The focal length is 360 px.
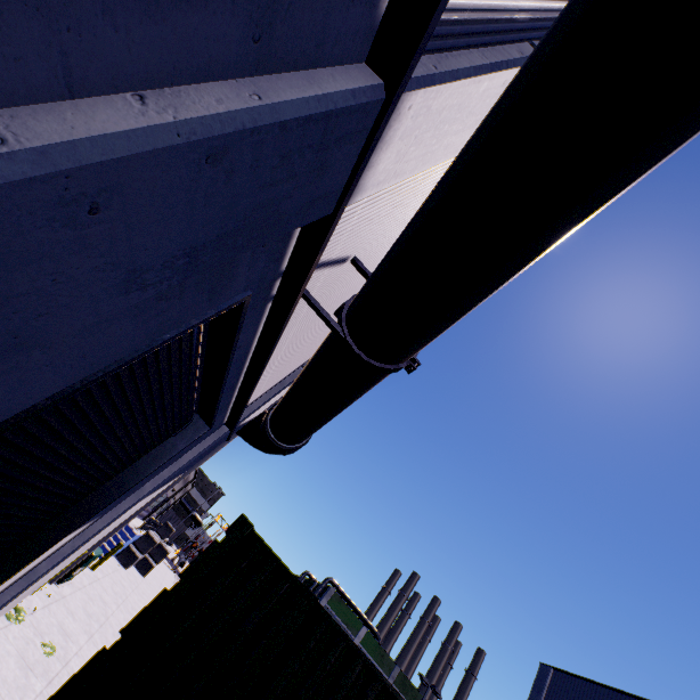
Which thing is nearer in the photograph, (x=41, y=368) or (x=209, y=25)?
(x=209, y=25)

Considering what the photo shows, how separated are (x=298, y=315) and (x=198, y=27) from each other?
13.8ft

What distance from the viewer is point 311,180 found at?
87.7 inches

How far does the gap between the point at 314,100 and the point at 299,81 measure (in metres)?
0.11

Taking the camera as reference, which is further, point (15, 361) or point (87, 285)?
point (15, 361)

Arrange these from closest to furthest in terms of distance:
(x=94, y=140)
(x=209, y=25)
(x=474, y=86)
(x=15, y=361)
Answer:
(x=94, y=140) < (x=209, y=25) < (x=15, y=361) < (x=474, y=86)

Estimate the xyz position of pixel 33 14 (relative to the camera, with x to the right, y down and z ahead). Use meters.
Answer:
(-0.85, -0.90, 0.97)

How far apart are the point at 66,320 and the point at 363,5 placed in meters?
2.03

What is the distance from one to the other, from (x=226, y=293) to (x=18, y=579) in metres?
7.08

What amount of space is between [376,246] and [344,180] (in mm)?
3040

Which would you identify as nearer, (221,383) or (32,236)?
(32,236)

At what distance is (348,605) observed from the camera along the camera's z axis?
6069cm

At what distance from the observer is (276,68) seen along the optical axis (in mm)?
1662

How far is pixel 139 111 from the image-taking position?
127 centimetres

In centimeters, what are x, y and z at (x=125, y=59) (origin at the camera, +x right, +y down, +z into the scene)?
(-75, -97, 120)

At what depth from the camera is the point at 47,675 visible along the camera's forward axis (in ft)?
21.3

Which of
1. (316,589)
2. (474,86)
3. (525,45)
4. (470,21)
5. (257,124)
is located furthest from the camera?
(316,589)

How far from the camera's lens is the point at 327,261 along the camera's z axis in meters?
4.42

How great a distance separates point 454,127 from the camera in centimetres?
323

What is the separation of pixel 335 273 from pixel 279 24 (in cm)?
358

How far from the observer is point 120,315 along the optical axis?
7.54 ft

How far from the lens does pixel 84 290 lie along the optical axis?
1596 millimetres

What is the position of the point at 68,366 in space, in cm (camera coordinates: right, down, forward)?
(-182, 11, 234)
